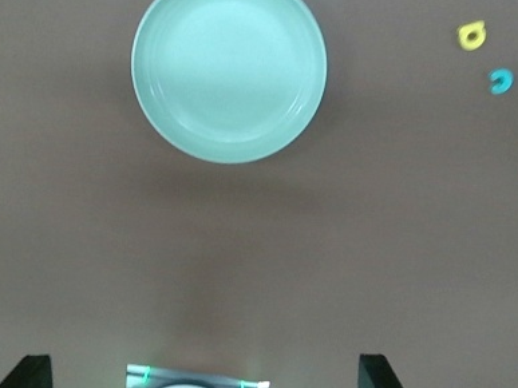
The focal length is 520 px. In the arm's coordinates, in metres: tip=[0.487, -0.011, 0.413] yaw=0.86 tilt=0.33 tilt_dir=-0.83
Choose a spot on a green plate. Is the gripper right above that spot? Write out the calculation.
Green plate: pixel (228, 52)
Going straight down, the gripper lands at: (244, 69)
Error right in the image ≈ -0.016 m
Error up in the image ≈ 0.018 m
Image right, in the arm's axes = (cos(yaw), sin(yaw)) = (cos(0.86), sin(0.86)) = (0.652, 0.758)
Image up, in the arm's axes = (-sin(yaw), cos(yaw)) = (-0.758, 0.652)
Move = error right × image right + error up × image up = -0.016 × (0.652, 0.758) + 0.018 × (-0.758, 0.652) = (-0.024, 0.000) m
Goal = tip + move = (0.487, -0.011) + (-0.024, 0.000) = (0.463, -0.011) m
Distance to move = √((-0.024)² + 0.000²) = 0.024 m
Lined up (within 0.02 m)? 0.024 ≥ 0.02, so no
